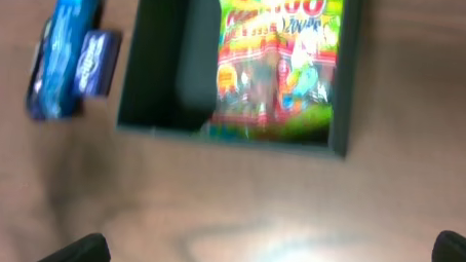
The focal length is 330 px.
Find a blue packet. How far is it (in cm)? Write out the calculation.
Position in the image: (76, 8)
Endpoints: (47, 41), (80, 48)
Apparent size = √((80 − 47)² + (48 − 41)²) = 34 px
Real size ≈ 4.0 cm
Depth = focal length × real size ÷ apparent size = 330 × 4.0 ÷ 34 = 38.8 cm
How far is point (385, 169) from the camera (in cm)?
29.6
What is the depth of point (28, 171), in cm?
43.8
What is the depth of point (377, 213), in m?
0.293
